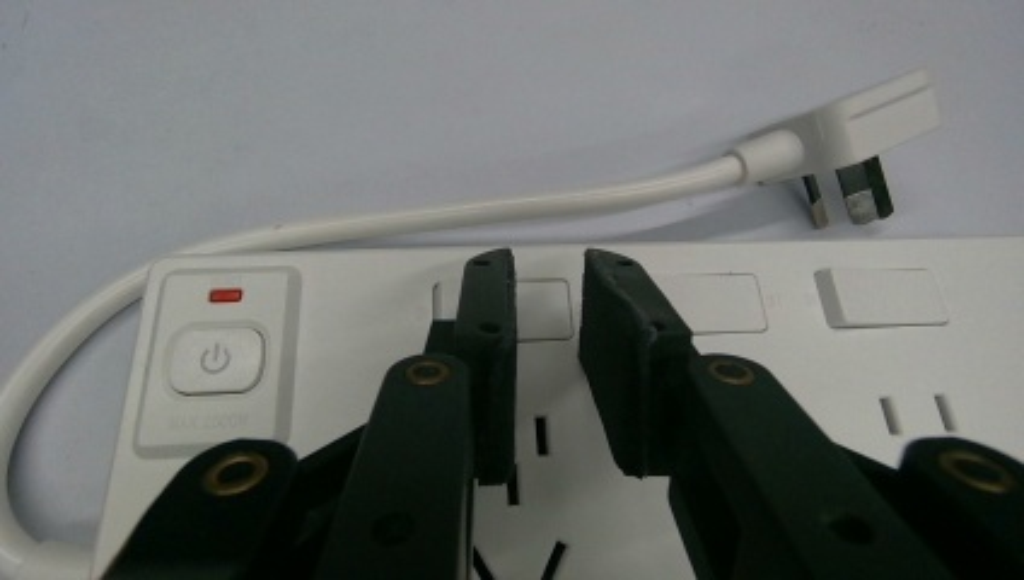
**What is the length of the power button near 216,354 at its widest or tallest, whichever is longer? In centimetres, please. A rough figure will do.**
about 2 centimetres

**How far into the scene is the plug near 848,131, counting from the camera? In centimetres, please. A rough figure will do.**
about 13 centimetres

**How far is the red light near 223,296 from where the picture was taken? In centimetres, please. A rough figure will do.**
about 11 centimetres

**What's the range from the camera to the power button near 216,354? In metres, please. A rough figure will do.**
about 0.10 metres

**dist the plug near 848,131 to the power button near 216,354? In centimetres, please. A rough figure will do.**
about 15 centimetres

